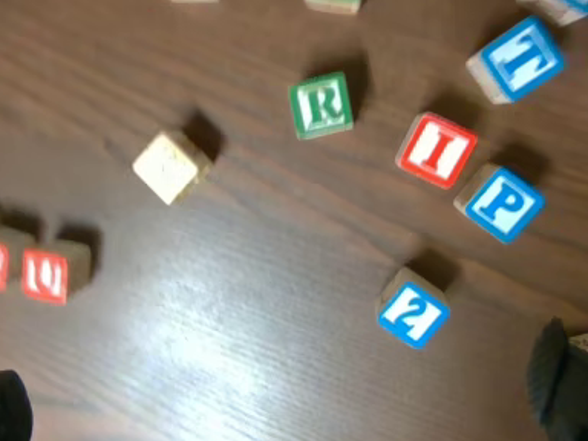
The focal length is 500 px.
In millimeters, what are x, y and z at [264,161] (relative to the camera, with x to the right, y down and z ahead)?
(-19, -36, 303)

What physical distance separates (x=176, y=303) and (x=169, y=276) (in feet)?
0.06

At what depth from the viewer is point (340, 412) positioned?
331 millimetres

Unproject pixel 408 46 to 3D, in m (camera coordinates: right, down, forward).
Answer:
(0.063, -0.097, 0.280)

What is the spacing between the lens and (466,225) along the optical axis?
0.30 meters

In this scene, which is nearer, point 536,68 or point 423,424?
point 536,68

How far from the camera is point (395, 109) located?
11.34 inches

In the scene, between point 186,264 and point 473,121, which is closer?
point 473,121

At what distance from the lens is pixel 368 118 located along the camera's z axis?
0.954 feet

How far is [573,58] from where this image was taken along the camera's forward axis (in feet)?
0.89

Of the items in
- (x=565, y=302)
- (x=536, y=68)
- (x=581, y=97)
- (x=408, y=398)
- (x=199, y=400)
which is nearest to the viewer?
(x=536, y=68)

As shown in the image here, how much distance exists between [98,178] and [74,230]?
0.137 feet

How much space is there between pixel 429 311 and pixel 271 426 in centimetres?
14.1

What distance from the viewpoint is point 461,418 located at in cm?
32.0

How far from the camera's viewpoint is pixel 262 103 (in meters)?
0.30

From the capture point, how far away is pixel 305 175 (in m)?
0.30

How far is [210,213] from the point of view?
31.5 cm

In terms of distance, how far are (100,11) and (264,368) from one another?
251 mm

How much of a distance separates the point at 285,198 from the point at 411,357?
127 mm

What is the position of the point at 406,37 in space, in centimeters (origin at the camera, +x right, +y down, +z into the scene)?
(6.2, -10.2, 27.9)

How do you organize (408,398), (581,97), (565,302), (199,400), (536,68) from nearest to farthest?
(536,68) < (581,97) < (565,302) < (408,398) < (199,400)

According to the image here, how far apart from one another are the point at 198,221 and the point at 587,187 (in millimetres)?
227
